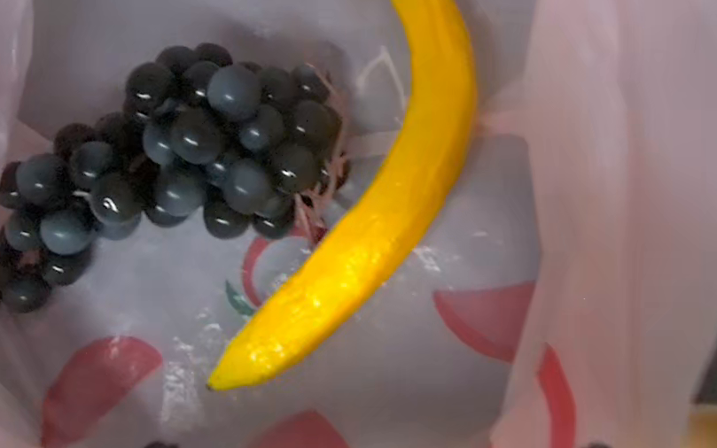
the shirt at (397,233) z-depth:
not in frame
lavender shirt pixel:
no lavender shirt in view
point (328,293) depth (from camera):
9 inches
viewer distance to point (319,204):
9 inches
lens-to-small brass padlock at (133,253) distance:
not in frame
